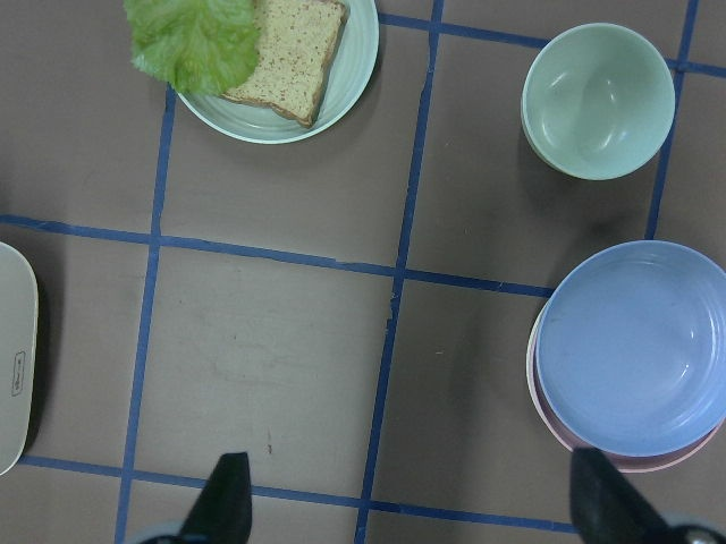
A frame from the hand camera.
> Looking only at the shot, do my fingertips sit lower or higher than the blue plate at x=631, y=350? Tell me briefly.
In the shot, the fingertips appear lower than the blue plate at x=631, y=350.
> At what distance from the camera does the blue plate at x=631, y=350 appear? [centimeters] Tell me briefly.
Maybe 53 centimetres.
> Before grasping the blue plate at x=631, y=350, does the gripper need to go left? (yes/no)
No
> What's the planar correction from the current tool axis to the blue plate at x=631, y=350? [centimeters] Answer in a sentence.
It's 25 centimetres to the right and 6 centimetres down in the gripper's frame.
